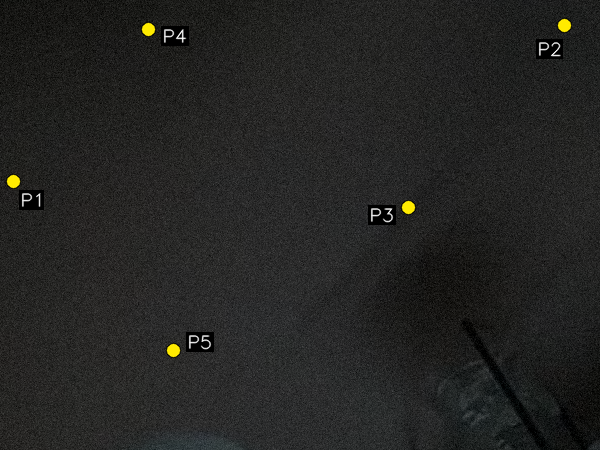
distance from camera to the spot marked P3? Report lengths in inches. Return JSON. {"estimate_in": 18.4}
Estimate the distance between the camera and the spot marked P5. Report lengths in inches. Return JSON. {"estimate_in": 18.2}
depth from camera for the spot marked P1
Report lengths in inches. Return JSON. {"estimate_in": 15.3}
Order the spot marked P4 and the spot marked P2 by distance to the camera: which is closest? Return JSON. {"estimate": "spot marked P4"}
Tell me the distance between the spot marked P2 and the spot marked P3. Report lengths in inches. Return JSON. {"estimate_in": 5.1}
